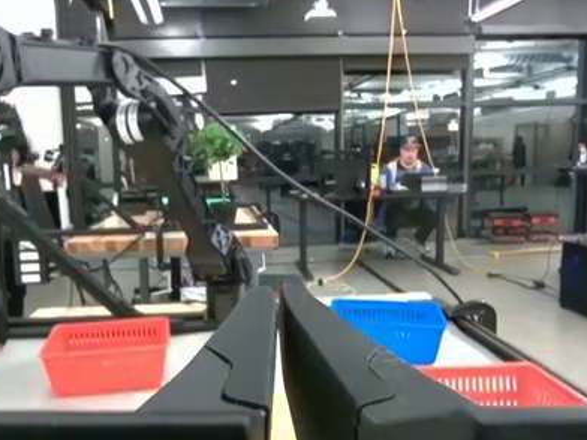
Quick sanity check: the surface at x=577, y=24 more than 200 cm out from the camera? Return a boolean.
True
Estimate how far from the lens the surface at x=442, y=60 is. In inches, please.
~163.7 in
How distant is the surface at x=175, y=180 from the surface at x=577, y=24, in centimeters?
~453.7 cm
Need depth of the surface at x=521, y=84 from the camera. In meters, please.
~4.318 m
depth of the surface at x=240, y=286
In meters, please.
~0.755 m
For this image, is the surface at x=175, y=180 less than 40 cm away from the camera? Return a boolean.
False
